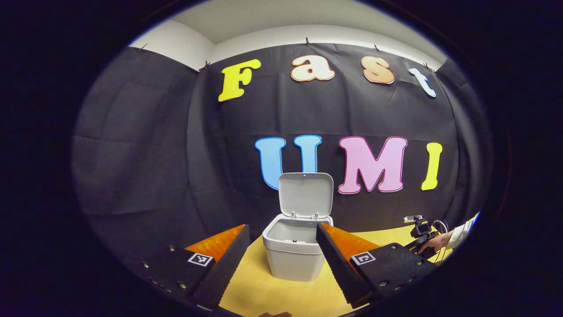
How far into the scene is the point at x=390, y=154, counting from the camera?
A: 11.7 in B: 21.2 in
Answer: B
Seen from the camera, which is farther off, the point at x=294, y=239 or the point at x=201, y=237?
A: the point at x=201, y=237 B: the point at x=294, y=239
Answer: A
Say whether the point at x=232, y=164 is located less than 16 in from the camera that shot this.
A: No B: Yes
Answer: A
